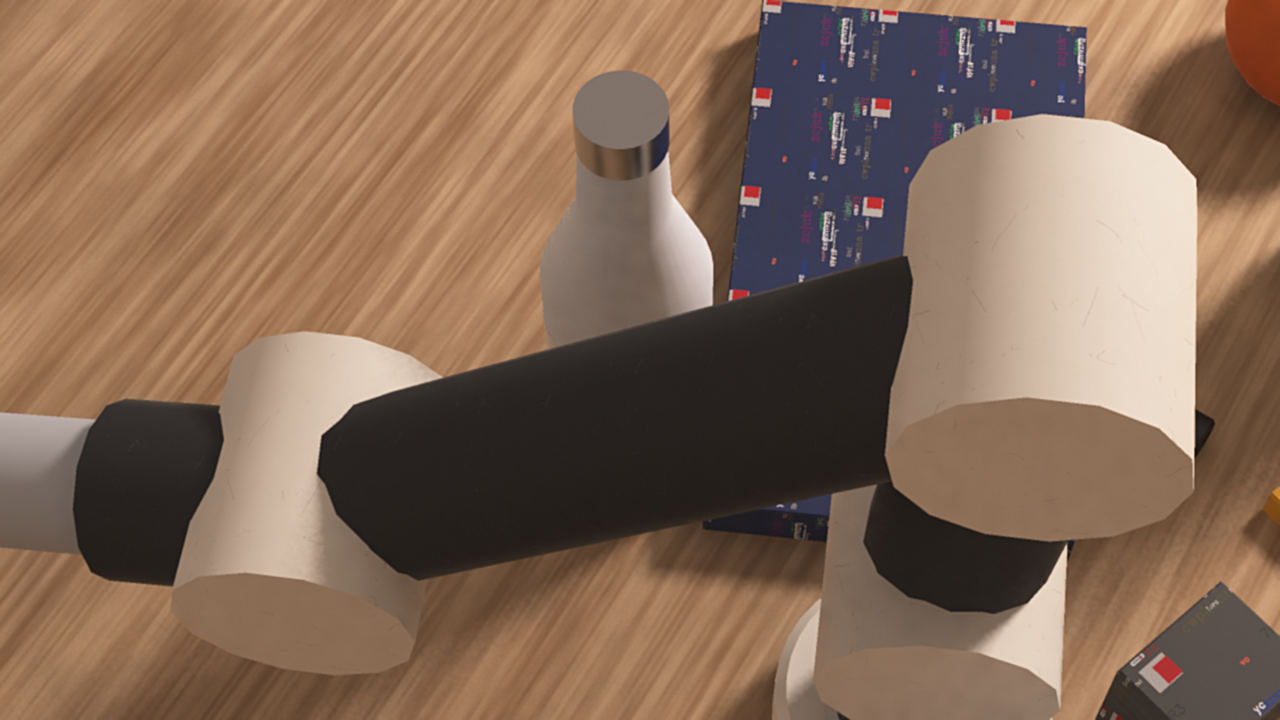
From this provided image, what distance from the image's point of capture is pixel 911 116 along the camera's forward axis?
935mm

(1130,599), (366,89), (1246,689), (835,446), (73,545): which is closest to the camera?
(835,446)

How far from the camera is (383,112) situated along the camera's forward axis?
3.175 feet

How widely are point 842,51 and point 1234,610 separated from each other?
0.38 m

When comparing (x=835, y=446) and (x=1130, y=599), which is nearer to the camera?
(x=835, y=446)

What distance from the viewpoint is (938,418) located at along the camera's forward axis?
1.748ft

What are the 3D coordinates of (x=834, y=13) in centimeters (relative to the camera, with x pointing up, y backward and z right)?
(15.1, -96.3, 8.5)

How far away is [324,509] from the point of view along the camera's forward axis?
2.150 feet

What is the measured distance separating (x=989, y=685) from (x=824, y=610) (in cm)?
5.7

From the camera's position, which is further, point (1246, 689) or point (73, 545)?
point (73, 545)

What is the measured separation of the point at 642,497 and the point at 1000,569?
10.7 cm

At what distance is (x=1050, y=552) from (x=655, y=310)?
0.561ft

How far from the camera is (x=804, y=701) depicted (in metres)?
0.79

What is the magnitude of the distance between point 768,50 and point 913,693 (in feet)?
1.18

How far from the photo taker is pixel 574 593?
852mm

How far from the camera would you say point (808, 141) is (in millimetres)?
929

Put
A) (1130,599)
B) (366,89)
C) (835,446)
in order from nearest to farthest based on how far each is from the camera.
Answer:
(835,446)
(1130,599)
(366,89)

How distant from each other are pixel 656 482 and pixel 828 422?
0.06 metres

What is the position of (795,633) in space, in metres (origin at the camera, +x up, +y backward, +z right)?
(-0.100, -0.807, 0.057)

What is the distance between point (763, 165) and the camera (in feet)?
3.03

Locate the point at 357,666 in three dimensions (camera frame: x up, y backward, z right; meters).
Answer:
(-0.097, -0.699, -0.089)

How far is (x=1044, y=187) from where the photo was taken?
1.797 ft

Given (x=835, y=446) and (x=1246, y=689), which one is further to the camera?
(x=1246, y=689)
